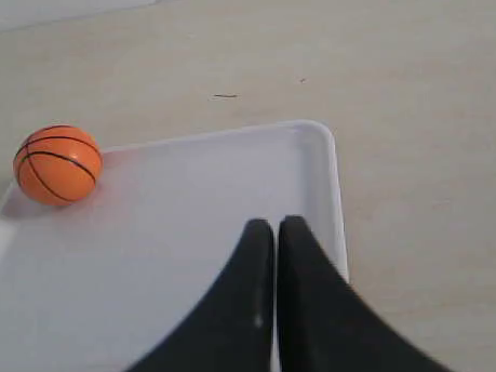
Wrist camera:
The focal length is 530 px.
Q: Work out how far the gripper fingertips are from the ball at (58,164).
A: Around 29.3 centimeters
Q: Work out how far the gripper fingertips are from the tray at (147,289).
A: Around 23.9 centimeters
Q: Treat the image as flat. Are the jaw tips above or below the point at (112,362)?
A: Above
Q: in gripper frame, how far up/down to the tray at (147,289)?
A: 14.6 centimeters down
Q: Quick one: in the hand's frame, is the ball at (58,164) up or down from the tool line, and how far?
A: 9.1 centimeters down
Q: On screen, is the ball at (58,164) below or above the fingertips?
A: Above
